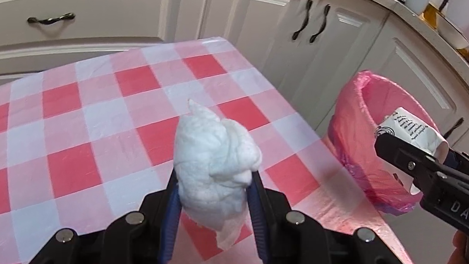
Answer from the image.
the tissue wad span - 5.7 centimetres
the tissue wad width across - 3.6 centimetres
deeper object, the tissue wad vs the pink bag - the pink bag
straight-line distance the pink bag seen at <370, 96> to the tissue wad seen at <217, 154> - 42.4 centimetres
